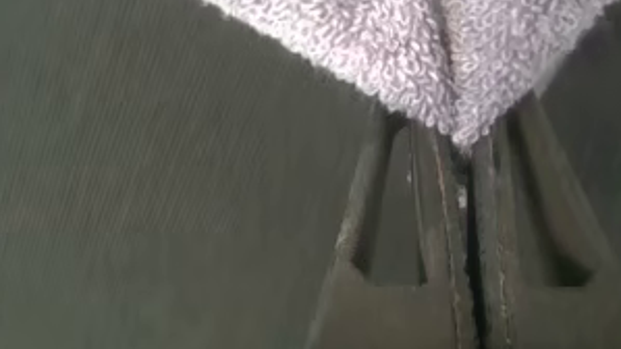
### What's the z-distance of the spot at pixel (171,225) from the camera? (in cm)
I'd estimate 18.1 cm.

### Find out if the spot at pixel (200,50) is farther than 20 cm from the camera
no

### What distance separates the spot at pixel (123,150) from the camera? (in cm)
About 17.0 cm from the camera.

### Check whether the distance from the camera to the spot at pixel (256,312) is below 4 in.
no

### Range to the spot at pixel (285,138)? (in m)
Roughly 0.161 m.

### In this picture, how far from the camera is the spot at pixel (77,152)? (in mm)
About 172 mm.

